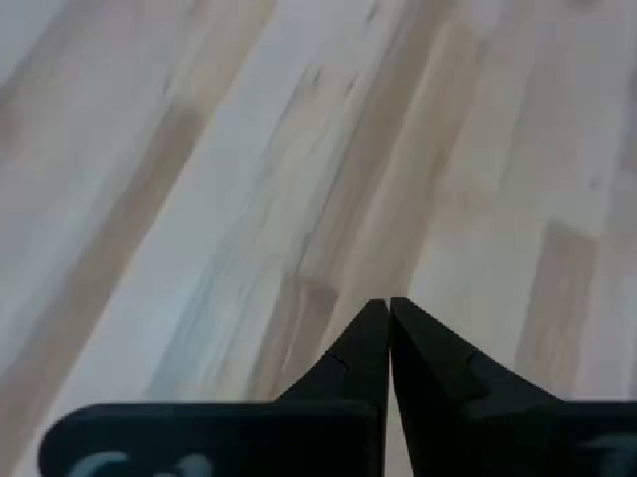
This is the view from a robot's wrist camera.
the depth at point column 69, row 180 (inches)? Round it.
11 inches

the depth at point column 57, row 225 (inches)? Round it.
11 inches

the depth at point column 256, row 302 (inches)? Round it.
11 inches

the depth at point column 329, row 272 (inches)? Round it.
11 inches

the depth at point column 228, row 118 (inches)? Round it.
12 inches

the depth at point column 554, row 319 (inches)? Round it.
12 inches

